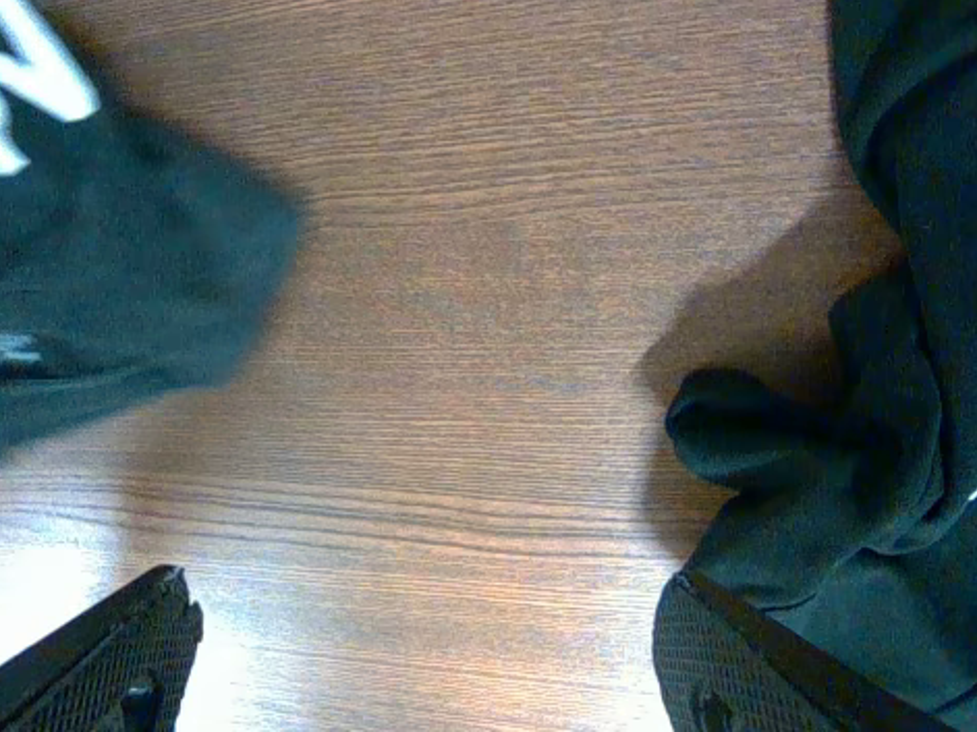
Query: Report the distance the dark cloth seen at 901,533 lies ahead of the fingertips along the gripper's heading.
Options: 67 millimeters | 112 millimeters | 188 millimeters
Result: 112 millimeters
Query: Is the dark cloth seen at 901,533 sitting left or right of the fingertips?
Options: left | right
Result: right
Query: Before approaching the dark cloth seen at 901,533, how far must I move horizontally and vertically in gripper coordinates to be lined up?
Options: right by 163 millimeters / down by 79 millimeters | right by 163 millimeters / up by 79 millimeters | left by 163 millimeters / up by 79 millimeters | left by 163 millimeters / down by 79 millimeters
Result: right by 163 millimeters / down by 79 millimeters
